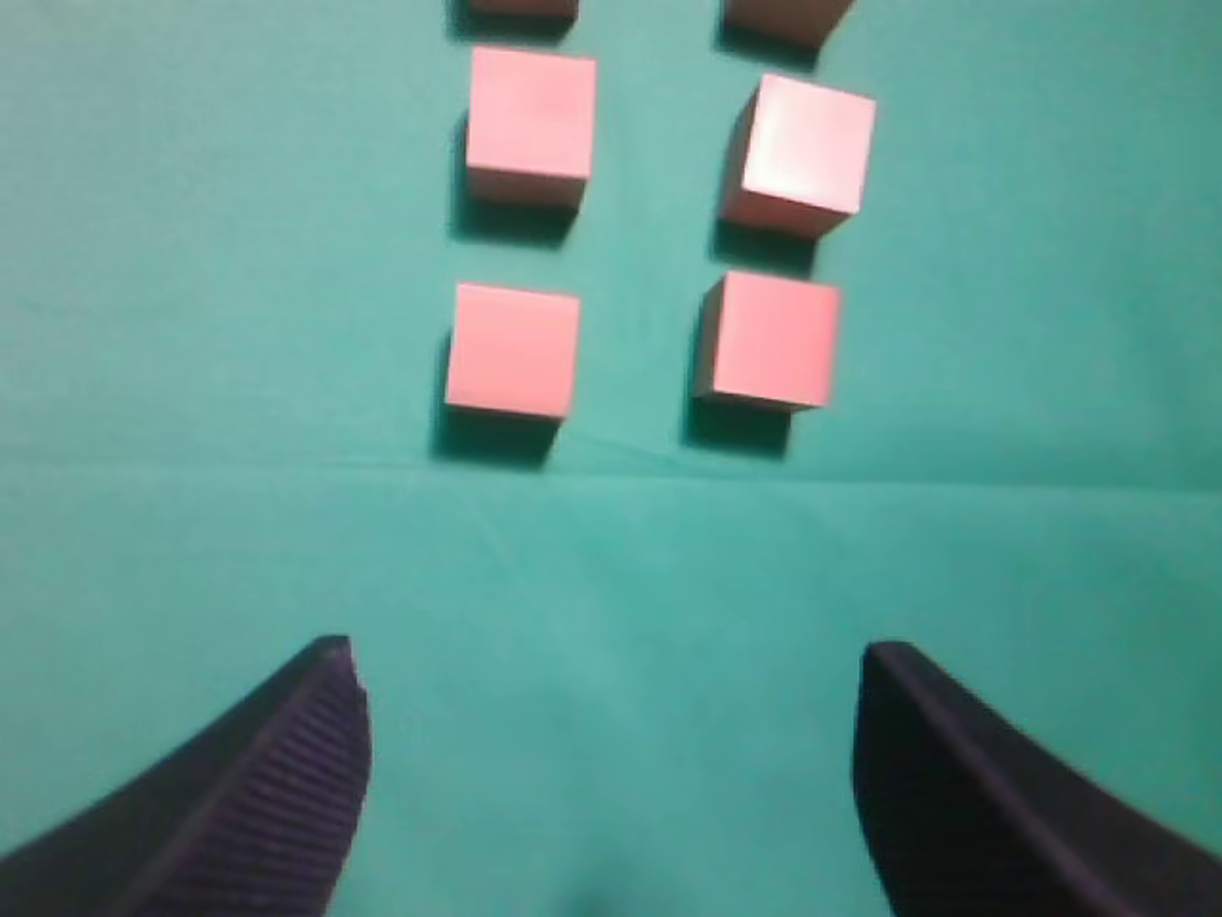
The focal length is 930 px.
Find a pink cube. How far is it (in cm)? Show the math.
Position in the image: (516, 335)
Edges: (450, 344), (575, 359)
Size in the image = sqrt((575 - 450)^2 + (359 - 344)^2) = 126 px
Actual size: about 3.0 cm
Distance from the camera = focal length * actual size / size in the image = 930 * 3.0 / 126 = 22.1 cm
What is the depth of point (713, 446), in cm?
26.0
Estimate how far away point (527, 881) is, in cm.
24.9
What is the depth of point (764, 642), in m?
0.259
